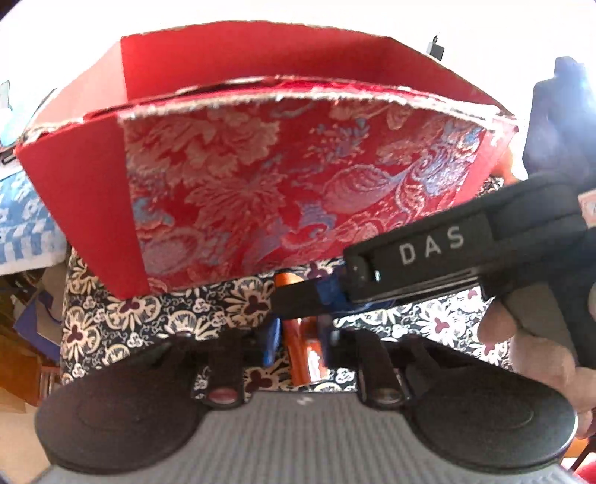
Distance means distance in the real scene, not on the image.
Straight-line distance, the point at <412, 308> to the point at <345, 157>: 12.1 cm.
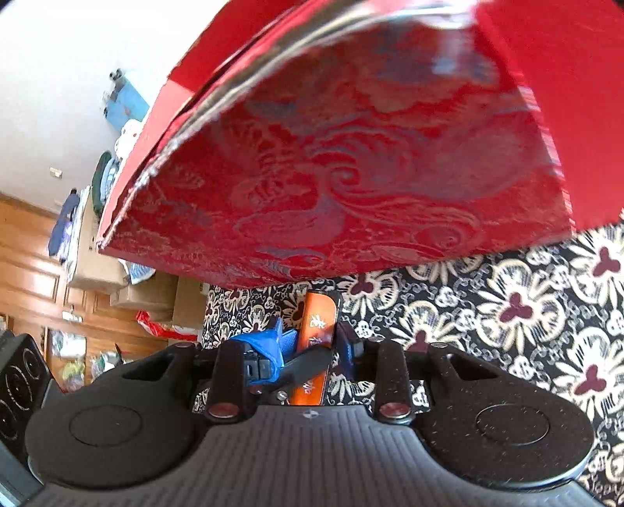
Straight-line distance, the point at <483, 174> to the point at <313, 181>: 4.3 cm.
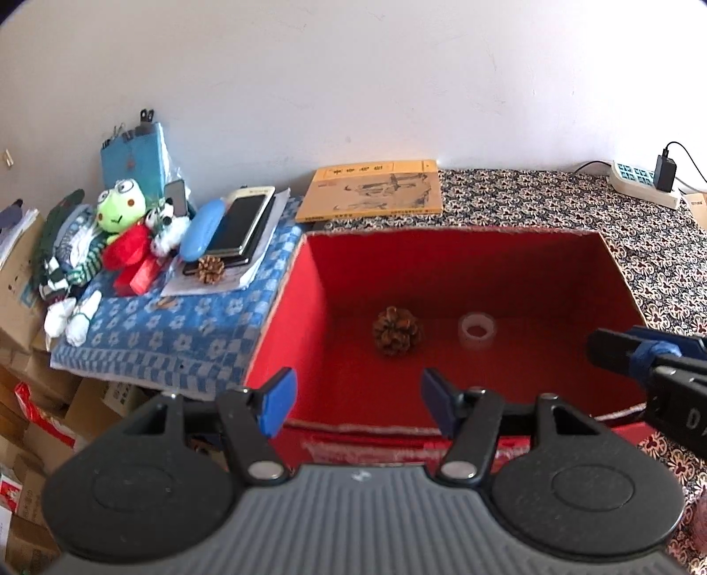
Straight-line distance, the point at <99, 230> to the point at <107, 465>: 81.4 cm.
